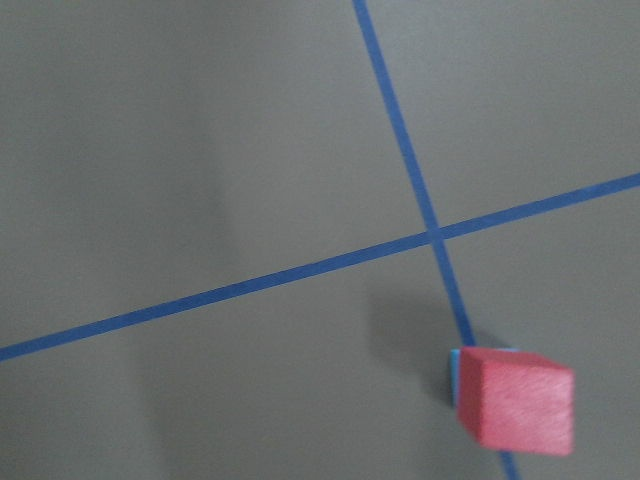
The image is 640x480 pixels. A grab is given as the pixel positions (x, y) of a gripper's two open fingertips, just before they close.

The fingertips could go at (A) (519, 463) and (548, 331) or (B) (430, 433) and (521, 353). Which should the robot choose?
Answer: A

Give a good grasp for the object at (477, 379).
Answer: [[445, 384], [573, 409]]

